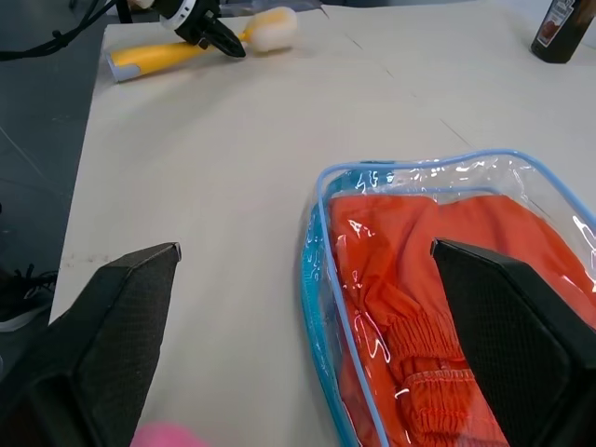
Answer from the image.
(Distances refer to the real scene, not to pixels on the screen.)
[request] How far does point column 158, row 226 sit from point column 351, row 169? Tell me briefly.
[reply] My estimate is 16.1 cm.
[request] Looking at this photo, would you say point column 497, row 291 is nearer to the camera than point column 80, row 177? Answer yes or no.
[reply] yes
[request] In this image, which is closer: point column 135, row 338 or point column 158, row 226? Tell me briefly.
[reply] Closer: point column 135, row 338
[request] Straight-line distance, point column 76, row 236 to point column 497, row 291? Tell me briefly.
[reply] About 30.3 cm apart.
